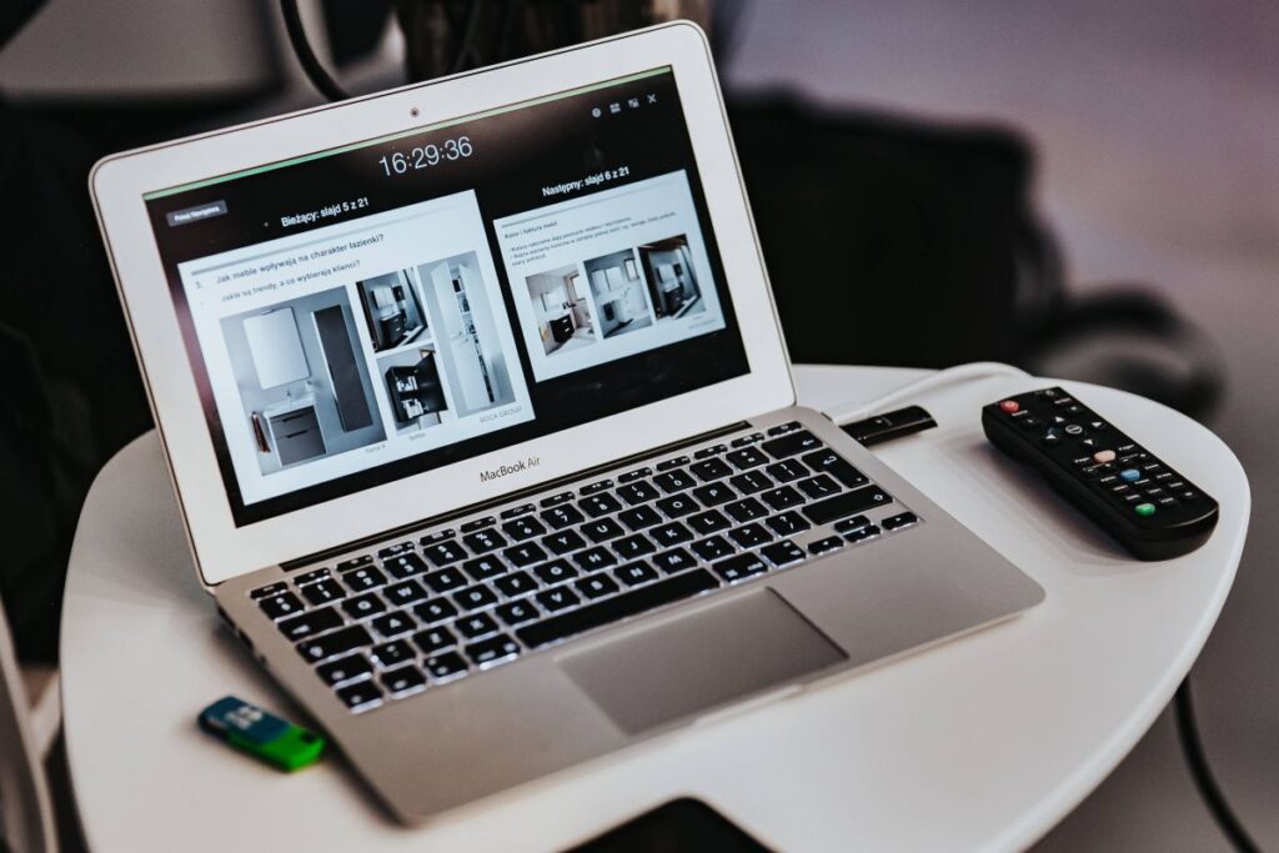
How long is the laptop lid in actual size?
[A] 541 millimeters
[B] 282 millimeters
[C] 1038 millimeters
B

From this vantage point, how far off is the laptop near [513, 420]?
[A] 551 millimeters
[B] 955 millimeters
B

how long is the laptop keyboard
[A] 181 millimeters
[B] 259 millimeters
B

